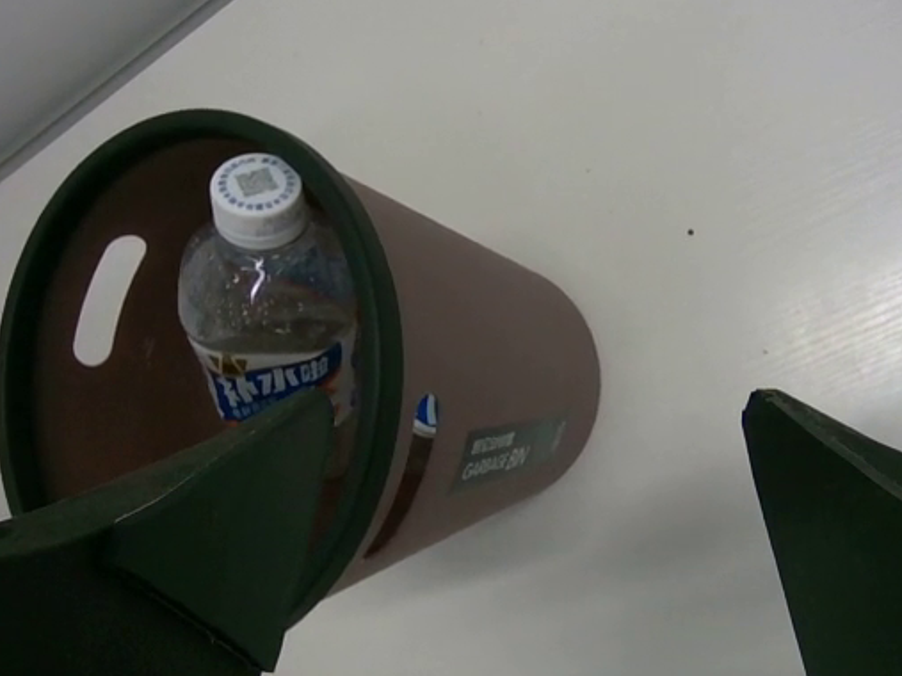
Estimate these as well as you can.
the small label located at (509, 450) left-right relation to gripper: Left
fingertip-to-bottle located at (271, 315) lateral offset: Left by 3.8in
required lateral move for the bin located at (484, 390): Left
